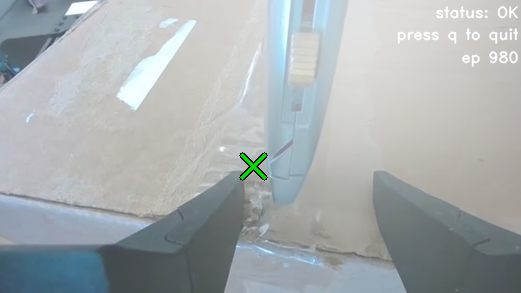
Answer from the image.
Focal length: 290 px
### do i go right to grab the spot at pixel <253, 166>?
no

